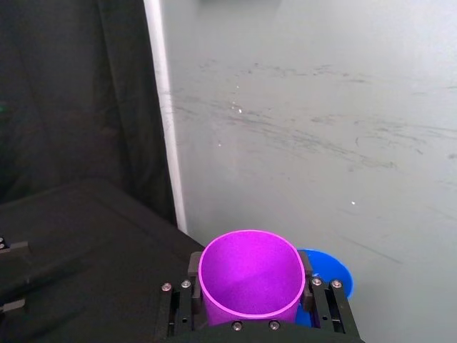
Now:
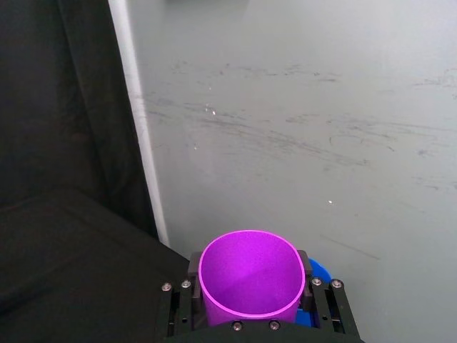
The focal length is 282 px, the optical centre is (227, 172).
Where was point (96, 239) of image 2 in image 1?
[123, 227]
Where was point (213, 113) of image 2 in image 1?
[239, 111]
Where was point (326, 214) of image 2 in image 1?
[348, 215]
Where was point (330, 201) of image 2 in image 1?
[353, 202]
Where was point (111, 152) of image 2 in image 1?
[138, 145]
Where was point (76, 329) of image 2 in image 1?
[105, 307]
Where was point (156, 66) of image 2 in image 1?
[185, 64]
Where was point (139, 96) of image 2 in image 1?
[167, 92]
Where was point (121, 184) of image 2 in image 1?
[146, 176]
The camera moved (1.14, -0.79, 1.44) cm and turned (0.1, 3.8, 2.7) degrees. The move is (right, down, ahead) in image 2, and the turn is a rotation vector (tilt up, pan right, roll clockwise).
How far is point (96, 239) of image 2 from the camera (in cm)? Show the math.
Match in image 1: (123, 227)
Lens distortion: small
Without the rotation = (123, 227) rotated by (-0.1, -3.8, -2.7) degrees = (104, 234)
Shift in x = 104 - 96 = 8 px, too small to triangulate
Depth ≈ 55.2 cm
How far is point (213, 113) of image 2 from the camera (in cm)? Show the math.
Match in image 1: (239, 111)
Lens distortion: small
Without the rotation = (239, 111) rotated by (-0.1, -3.8, -2.7) degrees = (217, 111)
Shift in x = 217 - 213 = 4 px, too small to triangulate
Depth ≈ 70.4 cm
